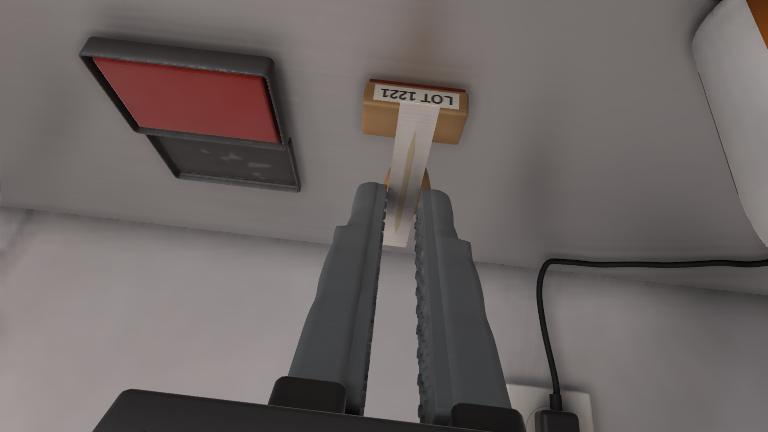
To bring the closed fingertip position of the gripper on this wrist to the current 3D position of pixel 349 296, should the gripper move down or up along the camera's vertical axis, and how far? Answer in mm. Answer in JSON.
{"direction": "down", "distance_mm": 23}

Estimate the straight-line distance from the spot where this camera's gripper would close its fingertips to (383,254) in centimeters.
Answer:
32.8

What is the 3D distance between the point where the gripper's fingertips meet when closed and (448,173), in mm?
179

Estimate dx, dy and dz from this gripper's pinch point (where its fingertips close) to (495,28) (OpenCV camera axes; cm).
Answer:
(5.0, -9.2, 5.1)

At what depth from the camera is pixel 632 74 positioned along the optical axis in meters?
0.235

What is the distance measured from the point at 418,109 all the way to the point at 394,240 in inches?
3.18

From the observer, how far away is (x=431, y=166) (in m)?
0.333

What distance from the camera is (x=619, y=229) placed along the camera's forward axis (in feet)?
1.279

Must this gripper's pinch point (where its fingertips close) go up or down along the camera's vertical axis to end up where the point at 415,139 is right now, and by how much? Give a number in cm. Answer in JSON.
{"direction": "up", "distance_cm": 2.1}

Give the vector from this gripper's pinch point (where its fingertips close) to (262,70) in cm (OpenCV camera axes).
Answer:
(-7.6, -7.9, 7.6)

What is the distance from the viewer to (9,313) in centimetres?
44.0

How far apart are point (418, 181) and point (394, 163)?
0.013m

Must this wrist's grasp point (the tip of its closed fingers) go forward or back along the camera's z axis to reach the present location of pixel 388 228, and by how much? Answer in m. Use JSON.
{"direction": "forward", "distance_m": 0.022}

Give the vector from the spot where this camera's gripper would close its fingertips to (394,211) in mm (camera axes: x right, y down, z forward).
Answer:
(-3, 2, 9)

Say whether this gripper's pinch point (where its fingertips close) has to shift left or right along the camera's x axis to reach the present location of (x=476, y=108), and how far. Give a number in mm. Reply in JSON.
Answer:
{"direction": "right", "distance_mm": 52}

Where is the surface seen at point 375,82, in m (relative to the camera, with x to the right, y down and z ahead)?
(-0.005, -0.079, 0.255)

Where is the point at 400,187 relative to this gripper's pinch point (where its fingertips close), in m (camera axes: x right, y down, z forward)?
(-0.001, -0.007, -0.005)

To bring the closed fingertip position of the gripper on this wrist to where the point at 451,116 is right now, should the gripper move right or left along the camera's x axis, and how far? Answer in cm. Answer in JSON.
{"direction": "right", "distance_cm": 3.2}

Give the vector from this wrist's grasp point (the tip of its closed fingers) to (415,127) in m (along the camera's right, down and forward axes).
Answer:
(0.003, -0.024, -0.032)
